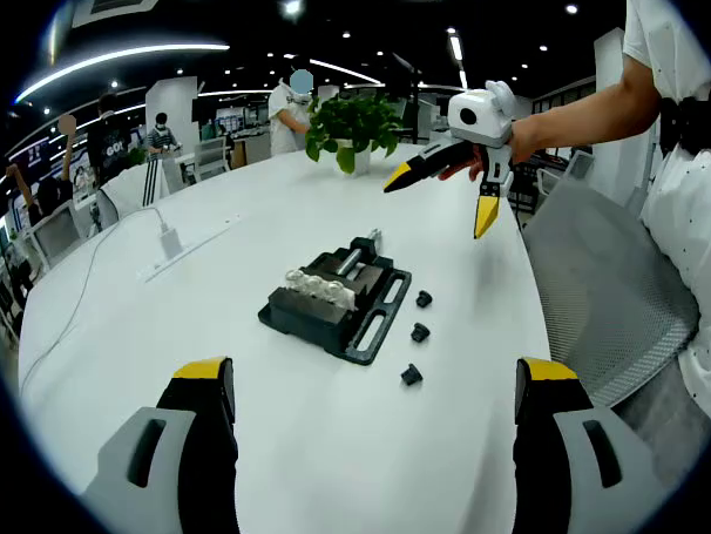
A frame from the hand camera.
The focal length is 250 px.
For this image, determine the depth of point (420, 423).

approximately 162 mm

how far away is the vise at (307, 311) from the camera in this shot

approximately 214 mm

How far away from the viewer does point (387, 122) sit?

approximately 698 mm

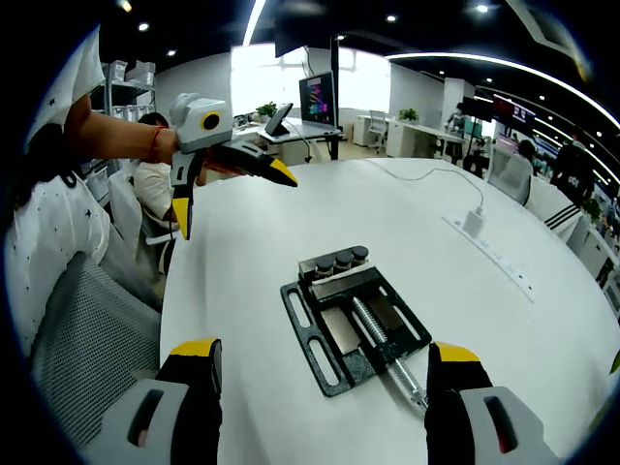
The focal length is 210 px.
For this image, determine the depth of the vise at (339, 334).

approximately 189 mm

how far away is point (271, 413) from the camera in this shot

approximately 144 mm

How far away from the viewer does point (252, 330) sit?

approximately 216 mm

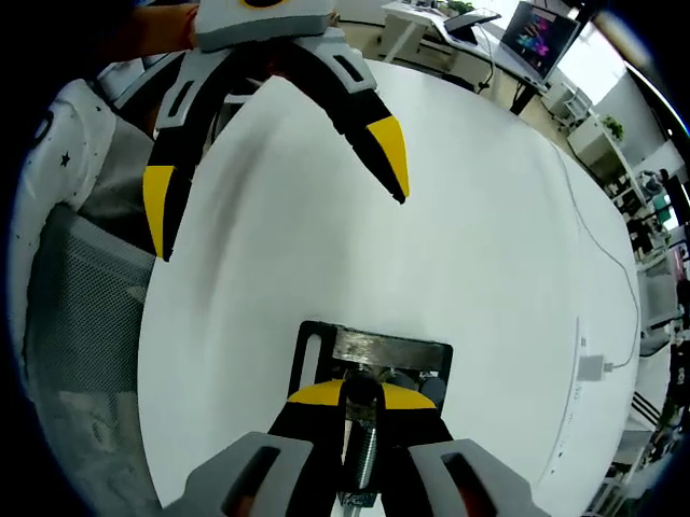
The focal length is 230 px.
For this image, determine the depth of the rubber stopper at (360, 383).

approximately 118 mm

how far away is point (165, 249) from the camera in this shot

approximately 86 mm

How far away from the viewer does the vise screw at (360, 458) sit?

approximately 130 mm

